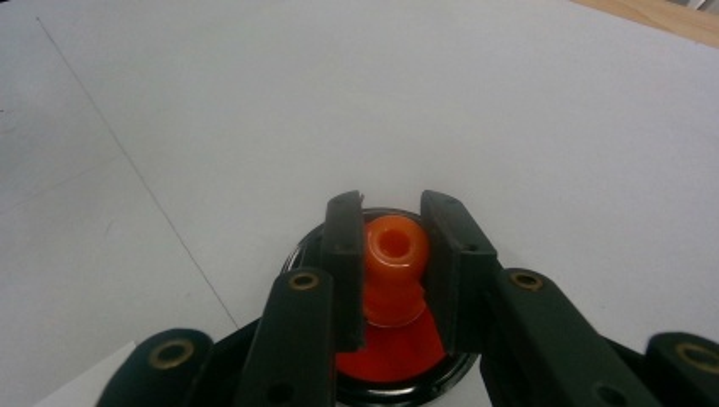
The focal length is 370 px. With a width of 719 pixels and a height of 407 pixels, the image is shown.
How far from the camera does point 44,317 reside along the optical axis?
13.2 centimetres

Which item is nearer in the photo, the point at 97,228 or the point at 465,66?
the point at 97,228

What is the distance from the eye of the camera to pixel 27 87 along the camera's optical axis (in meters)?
0.222

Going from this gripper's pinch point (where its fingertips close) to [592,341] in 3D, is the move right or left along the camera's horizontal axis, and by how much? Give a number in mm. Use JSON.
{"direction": "right", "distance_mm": 26}

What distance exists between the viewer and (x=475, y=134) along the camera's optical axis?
0.596ft

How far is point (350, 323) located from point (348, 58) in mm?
191

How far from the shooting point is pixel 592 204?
0.153 metres

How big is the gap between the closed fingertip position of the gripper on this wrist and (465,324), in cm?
4.4

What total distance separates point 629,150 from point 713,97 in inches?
2.73

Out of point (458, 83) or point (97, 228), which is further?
point (458, 83)

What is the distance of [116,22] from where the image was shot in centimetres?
26.7

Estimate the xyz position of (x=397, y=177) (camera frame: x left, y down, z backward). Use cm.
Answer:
(-1.8, -1.2, -16.7)

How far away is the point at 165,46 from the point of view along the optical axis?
0.246 meters

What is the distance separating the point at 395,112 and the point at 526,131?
6.6 cm

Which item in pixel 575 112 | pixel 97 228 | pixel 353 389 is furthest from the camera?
pixel 575 112

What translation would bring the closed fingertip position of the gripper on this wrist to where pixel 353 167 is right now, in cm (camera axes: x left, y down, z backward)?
(1.1, -2.3, -5.9)

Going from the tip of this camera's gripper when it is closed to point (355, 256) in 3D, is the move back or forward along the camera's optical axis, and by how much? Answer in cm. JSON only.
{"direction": "back", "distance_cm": 3.8}

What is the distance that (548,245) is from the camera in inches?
5.60

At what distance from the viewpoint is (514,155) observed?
0.566 feet

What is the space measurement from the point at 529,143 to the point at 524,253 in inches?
2.49

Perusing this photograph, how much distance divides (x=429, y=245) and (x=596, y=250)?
90mm

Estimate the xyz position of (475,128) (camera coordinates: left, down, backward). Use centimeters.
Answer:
(-5.9, -3.8, -18.5)

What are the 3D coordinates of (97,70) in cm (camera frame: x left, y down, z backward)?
(16.5, -8.4, -23.0)

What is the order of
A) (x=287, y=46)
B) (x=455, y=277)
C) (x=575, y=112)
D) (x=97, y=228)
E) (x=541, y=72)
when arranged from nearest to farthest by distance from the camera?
(x=455, y=277)
(x=97, y=228)
(x=575, y=112)
(x=541, y=72)
(x=287, y=46)

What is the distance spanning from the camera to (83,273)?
14.3cm

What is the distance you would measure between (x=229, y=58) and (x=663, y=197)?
0.242 metres

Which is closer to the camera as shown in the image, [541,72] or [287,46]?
[541,72]
